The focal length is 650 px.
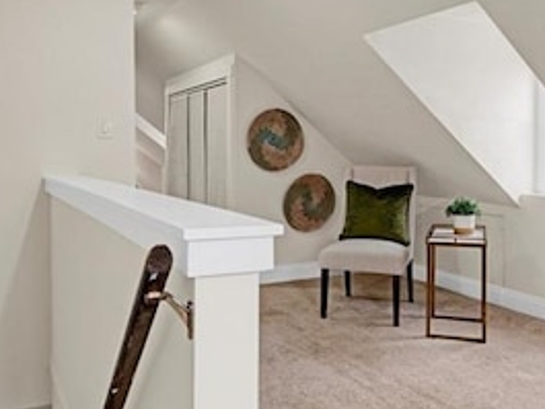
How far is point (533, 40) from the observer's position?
292 centimetres

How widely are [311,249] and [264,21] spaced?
2.08 meters

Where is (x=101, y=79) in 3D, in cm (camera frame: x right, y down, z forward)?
(-93, -69, 353)

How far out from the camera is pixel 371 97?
442 centimetres

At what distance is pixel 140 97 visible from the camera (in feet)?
24.3

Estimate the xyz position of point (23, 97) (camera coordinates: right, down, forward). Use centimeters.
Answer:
(-128, -56, 334)

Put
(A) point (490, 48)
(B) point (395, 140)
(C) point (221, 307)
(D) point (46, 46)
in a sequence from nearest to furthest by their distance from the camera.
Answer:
(C) point (221, 307) → (D) point (46, 46) → (A) point (490, 48) → (B) point (395, 140)

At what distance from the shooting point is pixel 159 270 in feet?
4.61

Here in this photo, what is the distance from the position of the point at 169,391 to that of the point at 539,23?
228 centimetres

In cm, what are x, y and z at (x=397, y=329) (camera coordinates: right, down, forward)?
(77, 76, 402)

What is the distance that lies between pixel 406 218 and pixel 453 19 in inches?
56.7

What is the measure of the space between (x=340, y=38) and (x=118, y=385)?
2.88 meters

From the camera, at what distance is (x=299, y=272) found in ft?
18.2

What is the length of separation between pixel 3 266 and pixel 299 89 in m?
2.66

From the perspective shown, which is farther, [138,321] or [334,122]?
[334,122]

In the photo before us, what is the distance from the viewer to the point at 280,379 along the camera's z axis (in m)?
3.24

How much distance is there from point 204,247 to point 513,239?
3539 mm

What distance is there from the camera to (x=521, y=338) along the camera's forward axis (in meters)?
3.79

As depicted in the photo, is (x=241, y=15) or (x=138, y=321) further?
(x=241, y=15)

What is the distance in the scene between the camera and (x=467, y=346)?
3.67m

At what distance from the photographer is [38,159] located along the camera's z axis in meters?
3.39

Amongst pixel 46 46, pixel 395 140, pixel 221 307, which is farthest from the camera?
pixel 395 140

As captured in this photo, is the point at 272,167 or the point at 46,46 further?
the point at 272,167
